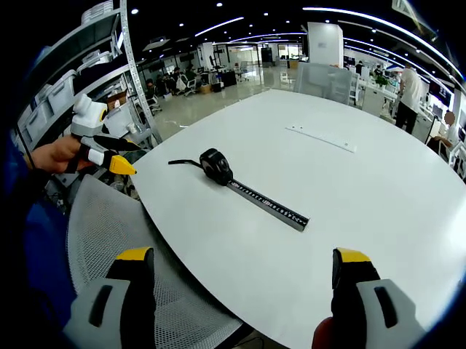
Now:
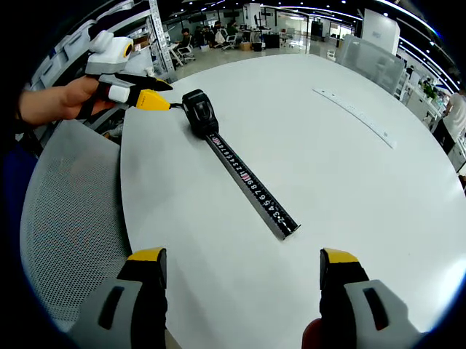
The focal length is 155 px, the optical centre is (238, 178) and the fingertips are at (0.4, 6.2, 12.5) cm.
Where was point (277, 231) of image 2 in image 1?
[297, 226]
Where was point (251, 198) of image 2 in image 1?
[276, 214]
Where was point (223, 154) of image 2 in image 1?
[246, 193]
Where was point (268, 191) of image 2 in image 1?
[284, 207]
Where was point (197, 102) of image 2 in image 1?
[219, 160]
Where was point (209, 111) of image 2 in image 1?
[226, 165]
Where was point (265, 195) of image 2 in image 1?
[283, 209]
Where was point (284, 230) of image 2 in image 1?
[302, 224]
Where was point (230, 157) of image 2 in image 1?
[251, 193]
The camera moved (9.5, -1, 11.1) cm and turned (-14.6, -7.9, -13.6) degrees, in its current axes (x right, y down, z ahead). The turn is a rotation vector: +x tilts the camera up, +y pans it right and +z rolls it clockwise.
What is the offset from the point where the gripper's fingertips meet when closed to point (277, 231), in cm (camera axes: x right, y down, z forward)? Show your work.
Match in image 1: (297, 226)
Lens distortion: too large to triangulate
Depth ≈ 18.8 cm
Right of the camera ≈ 5.0 cm
Down from the camera ≈ 6.9 cm
From the fingertips = (right, down, depth) - fingertips = (5.0, 6.9, 18.8) - (0.4, 6.2, 12.5) = (4.6, 0.7, 6.3) cm
Between the fingers? no
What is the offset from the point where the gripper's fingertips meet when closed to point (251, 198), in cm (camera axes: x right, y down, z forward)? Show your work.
Match in image 1: (276, 214)
Lens distortion: small
Corrected for the turn = (276, 214) rotated by (14.6, 7.9, 13.6) degrees = (293, 185)
Disparity in x = 293 - 251 = 42 px
Pixels from centre = 293 - 238 = 55 px
Depth = (focal length × move right - pixels from centre × move ahead) / disparity = (155 × 9.5 - 55 × 11.1) / 42 = (1472.5 - 610.5) / 42 = 862 / 42 = 20.5 cm
Right of the camera = (x - centre x) × depth / focal length = (251 - 238) × 20.5 / 155 = 1.7 cm
Down from the camera = (y - centre y) × depth / focal length = (198 - 178) × 20.5 / 155 = 2.6 cm
From the fingertips = (right, down, depth) - fingertips = (1.7, 2.6, 20.5) - (0.4, 6.2, 12.5) = (1.3, -3.6, 8.0) cm
Between the fingers? no
